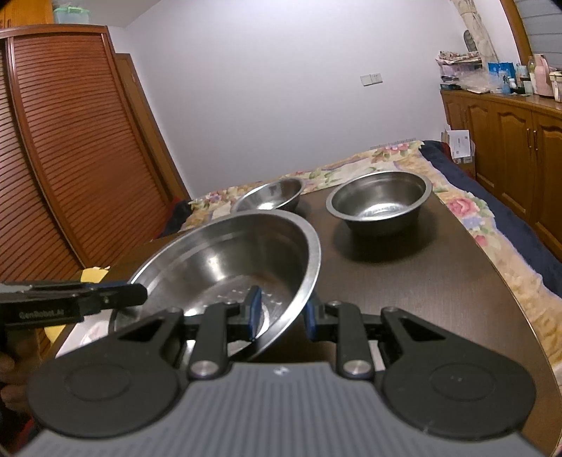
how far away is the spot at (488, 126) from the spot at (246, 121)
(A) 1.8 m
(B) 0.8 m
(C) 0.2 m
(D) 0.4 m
(A) 1.8 m
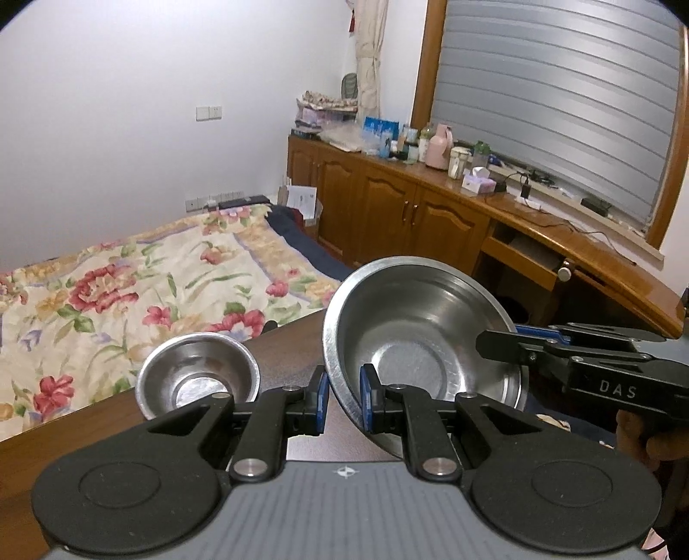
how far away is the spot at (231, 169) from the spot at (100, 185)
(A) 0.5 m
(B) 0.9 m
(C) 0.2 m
(B) 0.9 m
